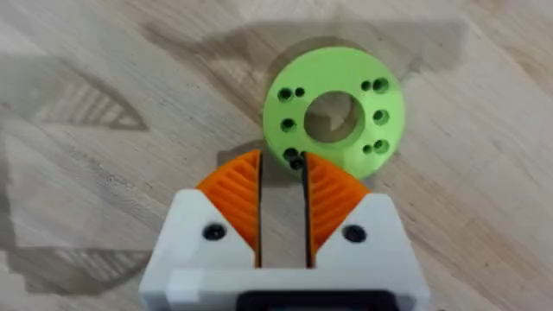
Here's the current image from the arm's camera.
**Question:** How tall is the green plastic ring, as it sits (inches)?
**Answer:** About 0.8 inches

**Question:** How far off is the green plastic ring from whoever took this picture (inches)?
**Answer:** About 8.0 inches

